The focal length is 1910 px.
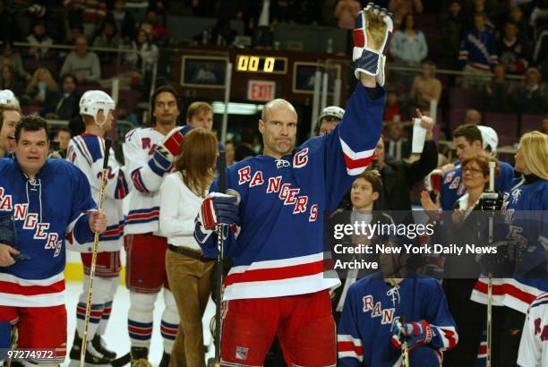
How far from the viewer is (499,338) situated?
377 inches

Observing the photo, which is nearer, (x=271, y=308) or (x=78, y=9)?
(x=271, y=308)

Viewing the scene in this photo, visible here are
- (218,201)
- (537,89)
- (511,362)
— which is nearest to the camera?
(218,201)

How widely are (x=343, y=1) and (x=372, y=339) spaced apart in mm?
12907

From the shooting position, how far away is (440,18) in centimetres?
2441

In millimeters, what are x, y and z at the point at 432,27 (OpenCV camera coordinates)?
(2021, -1987, 24339)

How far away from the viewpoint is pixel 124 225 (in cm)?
1085

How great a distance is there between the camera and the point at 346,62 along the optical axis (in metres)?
14.7

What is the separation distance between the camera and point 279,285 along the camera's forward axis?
7.20 meters

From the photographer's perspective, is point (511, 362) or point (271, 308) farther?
point (511, 362)

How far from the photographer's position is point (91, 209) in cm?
842

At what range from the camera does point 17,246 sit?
805cm

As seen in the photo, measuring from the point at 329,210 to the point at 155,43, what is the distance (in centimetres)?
1321

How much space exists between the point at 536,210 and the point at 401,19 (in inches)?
540

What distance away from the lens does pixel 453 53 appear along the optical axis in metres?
22.7

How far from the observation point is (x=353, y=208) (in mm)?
9749

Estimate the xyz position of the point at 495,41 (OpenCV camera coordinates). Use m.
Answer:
(2.58, -1.65, 22.29)

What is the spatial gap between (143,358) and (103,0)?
13427 mm

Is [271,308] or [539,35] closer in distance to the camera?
[271,308]

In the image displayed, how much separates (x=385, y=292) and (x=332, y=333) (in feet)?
5.61

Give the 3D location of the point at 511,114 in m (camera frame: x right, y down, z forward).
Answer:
(1.93, -0.56, 15.56)

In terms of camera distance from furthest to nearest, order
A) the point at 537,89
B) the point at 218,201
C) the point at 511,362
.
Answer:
the point at 537,89 > the point at 511,362 > the point at 218,201

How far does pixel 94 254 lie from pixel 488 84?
7.75 m
